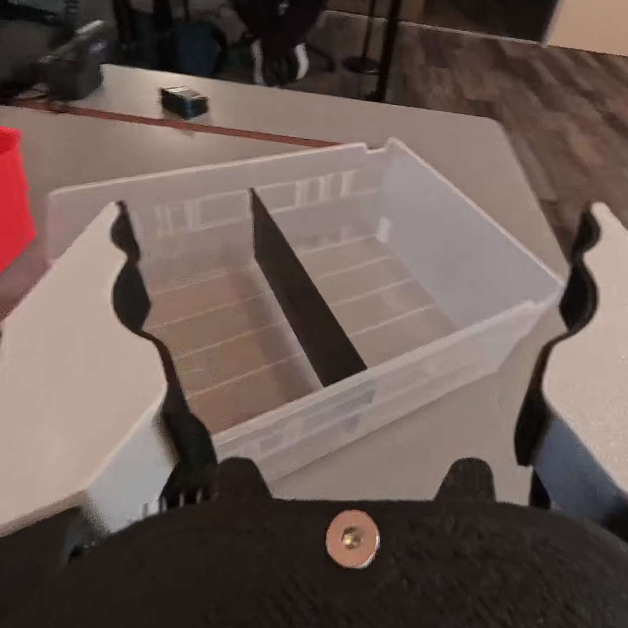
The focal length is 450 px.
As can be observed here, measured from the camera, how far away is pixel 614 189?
1.853 meters

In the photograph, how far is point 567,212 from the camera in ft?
5.611

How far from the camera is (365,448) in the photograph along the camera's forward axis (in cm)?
31.8

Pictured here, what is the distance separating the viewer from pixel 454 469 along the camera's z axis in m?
0.064

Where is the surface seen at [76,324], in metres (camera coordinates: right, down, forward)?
(-0.043, 0.000, 0.090)

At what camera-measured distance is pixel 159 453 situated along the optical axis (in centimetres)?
7.6

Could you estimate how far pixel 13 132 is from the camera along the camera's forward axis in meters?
0.351

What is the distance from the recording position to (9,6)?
217.2 centimetres

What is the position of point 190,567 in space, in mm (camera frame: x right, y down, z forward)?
(-12, 25, 56)

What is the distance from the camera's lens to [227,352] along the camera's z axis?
0.360m

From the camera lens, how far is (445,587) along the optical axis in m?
0.052
